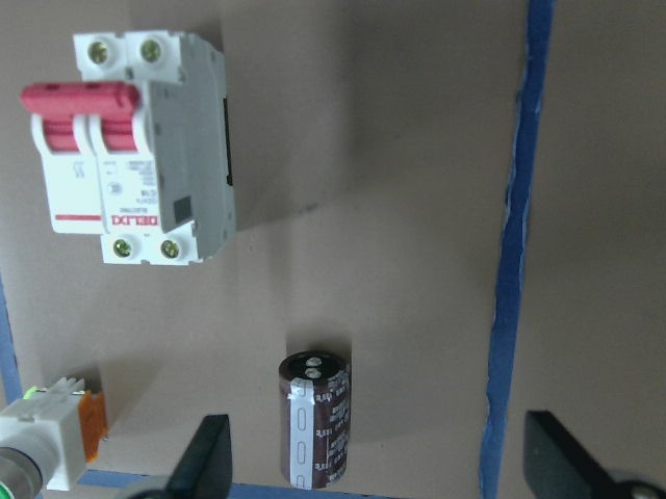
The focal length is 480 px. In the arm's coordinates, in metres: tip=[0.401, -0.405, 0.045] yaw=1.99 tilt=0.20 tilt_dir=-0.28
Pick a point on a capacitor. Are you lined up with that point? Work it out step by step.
Capacitor: at (315, 378)
Spot straight below the gripper: (379, 346)
Error right in the picture ≈ -0.026 m
Error up in the picture ≈ -0.004 m
Picture right, in the arm's axes = (cos(yaw), sin(yaw)) = (cos(1.99), sin(1.99)) = (-0.407, 0.913)
Picture up, in the arm's axes = (-sin(yaw), cos(yaw)) = (-0.913, -0.407)
Move = error right * picture right + error up * picture up = -0.026 * (-0.407, 0.913) + (-0.004) * (-0.913, -0.407) = (0.014, -0.022) m
Target = tip + move = (0.401, -0.405) + (0.014, -0.022) = (0.415, -0.427) m
Length of the move = sqrt(0.014^2 + (-0.022)^2) = 0.026 m
Lined up (within 0.02 m)? 0.026 >= 0.02, so no
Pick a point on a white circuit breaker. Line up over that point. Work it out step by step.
White circuit breaker: at (130, 139)
Spot straight below the gripper: (379, 346)
Error right in the picture ≈ -0.069 m
Error up in the picture ≈ 0.093 m
Picture right, in the arm's axes = (cos(yaw), sin(yaw)) = (cos(1.99), sin(1.99)) = (-0.407, 0.913)
Picture up, in the arm's axes = (-sin(yaw), cos(yaw)) = (-0.913, -0.407)
Move = error right * picture right + error up * picture up = -0.069 * (-0.407, 0.913) + 0.093 * (-0.913, -0.407) = (-0.057, -0.101) m
Target = tip + move = (0.401, -0.405) + (-0.057, -0.101) = (0.344, -0.506) m
Length of the move = sqrt((-0.057)^2 + (-0.101)^2) = 0.116 m
Lined up before the move (within 0.02 m)? 0.116 >= 0.02, so no
